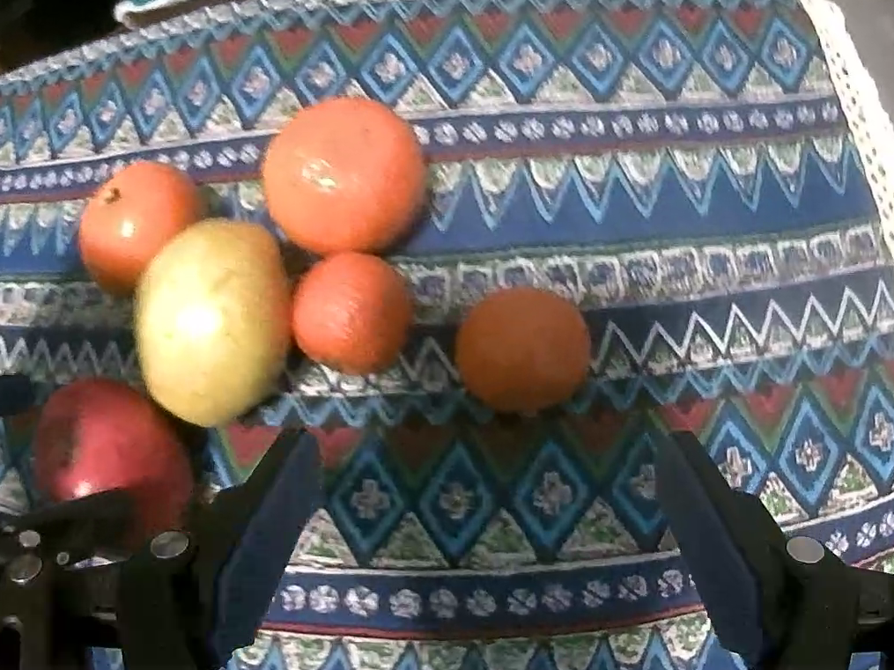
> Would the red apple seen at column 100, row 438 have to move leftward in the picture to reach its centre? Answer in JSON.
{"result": "no"}
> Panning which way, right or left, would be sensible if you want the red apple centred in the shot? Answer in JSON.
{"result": "left"}
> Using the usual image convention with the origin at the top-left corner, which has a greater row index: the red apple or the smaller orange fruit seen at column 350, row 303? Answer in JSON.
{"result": "the red apple"}
